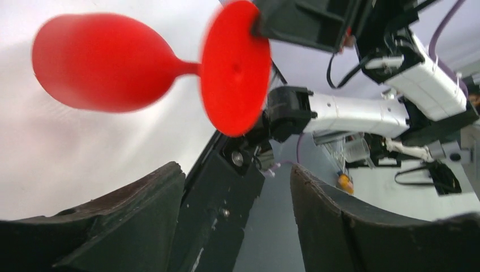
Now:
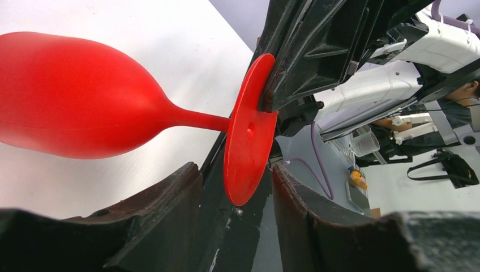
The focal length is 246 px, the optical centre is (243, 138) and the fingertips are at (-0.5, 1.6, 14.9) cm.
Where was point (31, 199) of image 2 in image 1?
[20, 195]
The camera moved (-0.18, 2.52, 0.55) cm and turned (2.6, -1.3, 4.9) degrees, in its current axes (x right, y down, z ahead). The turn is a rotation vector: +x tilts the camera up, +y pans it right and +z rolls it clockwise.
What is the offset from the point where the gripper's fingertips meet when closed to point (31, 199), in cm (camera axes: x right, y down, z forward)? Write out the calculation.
In image 1: (20, 195)
Lens distortion: small
With the camera's turn undone = (20, 195) rotated by (-2.6, 1.3, -4.9) degrees = (33, 224)
Parallax in y = 224 − 199 = 25 px
Pixels from centre = 224 − 138 = 86 px
Depth = (focal length × move down − pixels from centre × move ahead) / parallax = (246 × 2.52 − 86 × 0.55) / 25 = (619.92 − 47.3) / 25 = 572.62 / 25 = 22.9 cm
Right of the camera ≈ -20.0 cm
Down from the camera ≈ 5.7 cm
Offset = (right, down, depth) − fingertips = (-20.0, 5.7, 22.9) − (-0.5, 1.6, 14.9) = (-19.5, 4.1, 8.0) cm
Would the fingertips close on that exact spot? no
